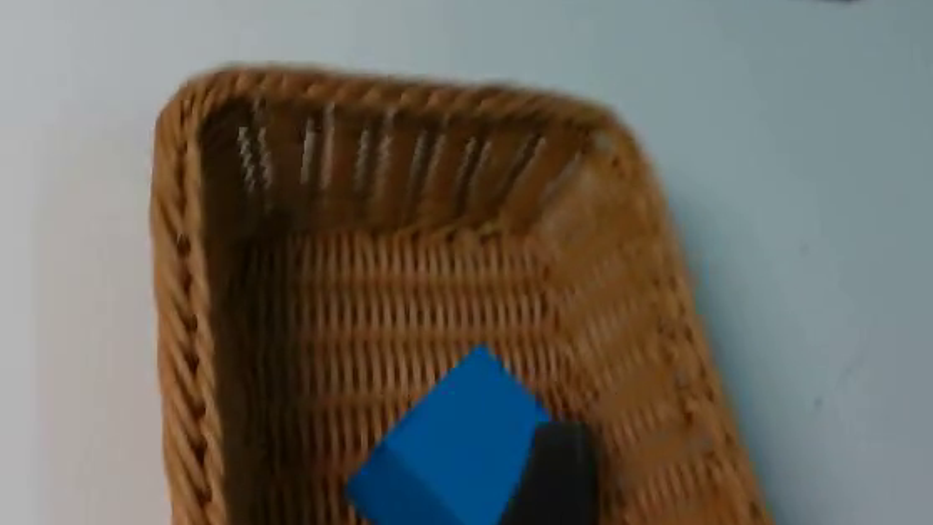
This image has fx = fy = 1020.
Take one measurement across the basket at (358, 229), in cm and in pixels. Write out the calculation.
Real size ≈ 20.0 cm
Edges: (159, 325), (698, 325)
Size in the image = 698 − 159 = 539 px
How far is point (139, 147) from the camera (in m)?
0.42
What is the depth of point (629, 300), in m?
0.43
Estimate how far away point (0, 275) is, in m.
0.37
